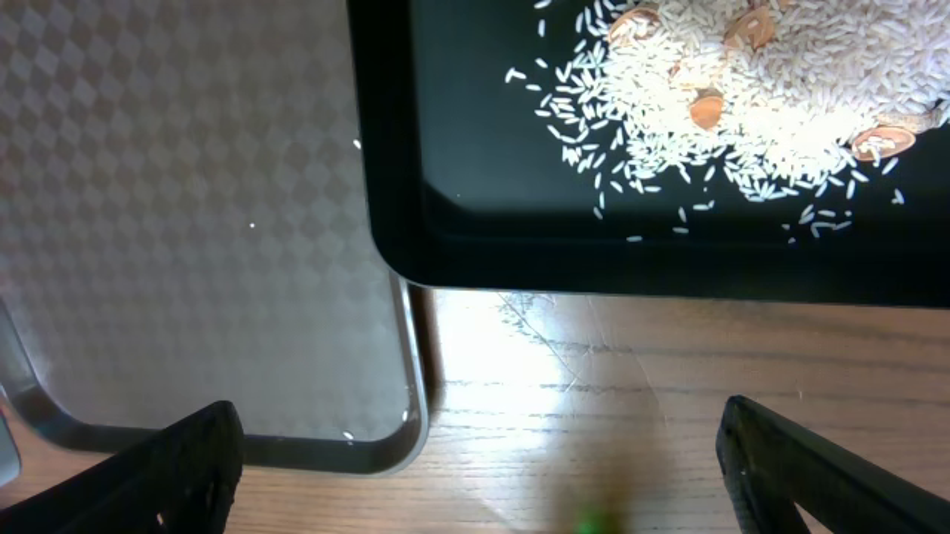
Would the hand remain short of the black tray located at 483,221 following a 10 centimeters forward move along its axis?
Yes
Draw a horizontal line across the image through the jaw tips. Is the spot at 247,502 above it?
No
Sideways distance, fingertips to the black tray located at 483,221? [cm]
right by 0.5
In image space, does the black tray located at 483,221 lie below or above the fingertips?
Above
